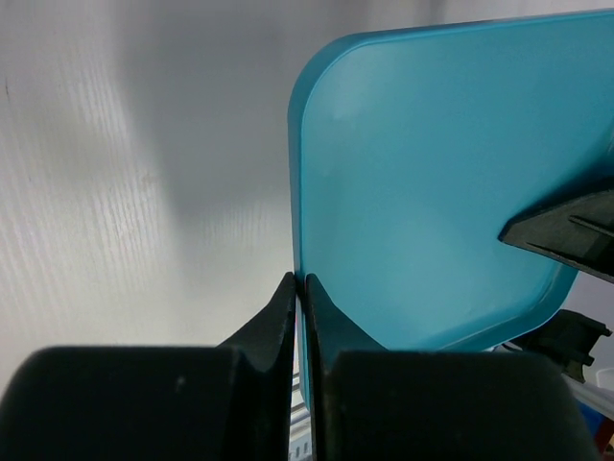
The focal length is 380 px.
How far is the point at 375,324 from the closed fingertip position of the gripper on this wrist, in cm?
6.9

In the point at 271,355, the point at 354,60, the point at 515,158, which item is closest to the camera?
the point at 271,355

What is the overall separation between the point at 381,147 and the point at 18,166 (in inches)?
7.90

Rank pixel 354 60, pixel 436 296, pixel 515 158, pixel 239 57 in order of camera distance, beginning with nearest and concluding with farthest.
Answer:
1. pixel 354 60
2. pixel 515 158
3. pixel 436 296
4. pixel 239 57

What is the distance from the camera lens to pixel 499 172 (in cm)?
17.3

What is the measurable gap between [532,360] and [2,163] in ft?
0.85

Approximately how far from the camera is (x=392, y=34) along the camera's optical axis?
0.416 ft

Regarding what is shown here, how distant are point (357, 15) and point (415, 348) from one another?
0.844ft

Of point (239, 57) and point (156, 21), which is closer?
point (156, 21)

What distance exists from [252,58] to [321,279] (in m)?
0.18

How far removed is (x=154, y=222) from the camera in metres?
0.26

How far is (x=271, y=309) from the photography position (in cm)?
10.4

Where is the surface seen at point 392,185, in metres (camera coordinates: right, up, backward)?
(0.036, 0.020, -0.158)

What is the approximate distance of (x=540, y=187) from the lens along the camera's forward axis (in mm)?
189

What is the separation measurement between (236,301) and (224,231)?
0.215 feet

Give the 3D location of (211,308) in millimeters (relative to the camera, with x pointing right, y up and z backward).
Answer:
(-80, -63, -312)

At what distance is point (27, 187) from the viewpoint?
8.43 inches

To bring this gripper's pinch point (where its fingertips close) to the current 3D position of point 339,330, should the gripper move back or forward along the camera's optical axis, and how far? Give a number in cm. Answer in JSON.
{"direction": "back", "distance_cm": 6.0}

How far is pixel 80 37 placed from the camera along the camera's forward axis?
0.21 metres

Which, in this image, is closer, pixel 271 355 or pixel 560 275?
pixel 271 355

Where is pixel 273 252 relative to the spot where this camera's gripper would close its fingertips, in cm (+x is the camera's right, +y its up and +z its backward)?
(-2.6, 0.1, -18.1)

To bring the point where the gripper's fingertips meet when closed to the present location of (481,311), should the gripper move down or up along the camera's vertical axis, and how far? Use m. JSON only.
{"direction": "down", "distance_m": 0.030}

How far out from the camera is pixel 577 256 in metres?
0.21

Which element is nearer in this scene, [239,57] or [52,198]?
[52,198]

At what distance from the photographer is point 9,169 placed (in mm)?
207

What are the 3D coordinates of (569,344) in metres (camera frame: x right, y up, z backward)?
(0.346, -0.148, -0.492)

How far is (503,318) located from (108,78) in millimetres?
285
